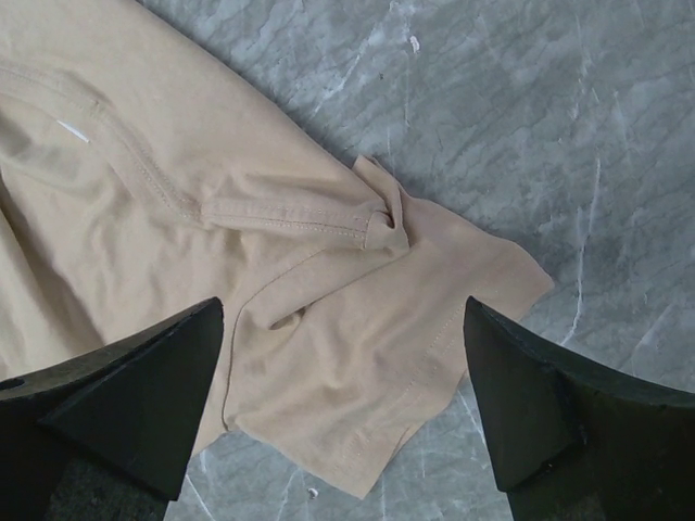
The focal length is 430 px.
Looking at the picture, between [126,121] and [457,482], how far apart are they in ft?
0.951

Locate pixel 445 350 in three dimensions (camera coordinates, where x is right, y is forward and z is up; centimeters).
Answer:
(4.6, 21.8, -4.7)

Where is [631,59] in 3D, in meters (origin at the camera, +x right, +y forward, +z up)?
(0.115, 0.176, 0.083)

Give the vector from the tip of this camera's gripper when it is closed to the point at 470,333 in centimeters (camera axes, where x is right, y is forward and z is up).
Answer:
(4.3, -0.9, -0.6)

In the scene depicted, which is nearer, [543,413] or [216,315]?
[543,413]

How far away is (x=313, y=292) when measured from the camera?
0.218 metres

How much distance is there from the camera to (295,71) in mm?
224

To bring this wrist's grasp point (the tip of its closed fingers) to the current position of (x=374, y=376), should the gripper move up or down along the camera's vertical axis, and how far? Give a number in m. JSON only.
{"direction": "down", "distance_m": 0.042}

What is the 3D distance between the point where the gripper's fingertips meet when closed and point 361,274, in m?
0.066

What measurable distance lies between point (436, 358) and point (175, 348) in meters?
0.142

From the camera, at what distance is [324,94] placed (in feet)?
0.724

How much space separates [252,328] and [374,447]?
99 mm

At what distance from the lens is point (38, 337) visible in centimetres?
32.1

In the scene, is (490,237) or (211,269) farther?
(211,269)

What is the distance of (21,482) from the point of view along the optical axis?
2.50 inches

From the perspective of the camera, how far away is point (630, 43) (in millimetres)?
175

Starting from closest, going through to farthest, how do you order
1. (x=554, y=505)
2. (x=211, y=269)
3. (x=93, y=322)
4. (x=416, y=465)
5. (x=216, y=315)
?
1. (x=554, y=505)
2. (x=216, y=315)
3. (x=416, y=465)
4. (x=211, y=269)
5. (x=93, y=322)

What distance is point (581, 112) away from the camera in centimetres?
18.5

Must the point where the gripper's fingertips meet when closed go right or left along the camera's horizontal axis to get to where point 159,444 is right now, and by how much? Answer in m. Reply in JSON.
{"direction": "left", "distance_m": 0.043}

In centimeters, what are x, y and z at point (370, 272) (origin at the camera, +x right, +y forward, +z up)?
(0.7, 21.8, -0.7)

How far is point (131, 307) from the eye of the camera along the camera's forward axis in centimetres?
28.7

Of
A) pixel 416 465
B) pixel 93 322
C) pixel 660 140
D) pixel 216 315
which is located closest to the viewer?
pixel 216 315

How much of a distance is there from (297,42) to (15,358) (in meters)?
0.329

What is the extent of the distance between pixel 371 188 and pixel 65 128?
0.723 feet

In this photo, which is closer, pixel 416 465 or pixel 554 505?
pixel 554 505

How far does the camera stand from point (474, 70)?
19.6 centimetres

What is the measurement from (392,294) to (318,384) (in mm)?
73
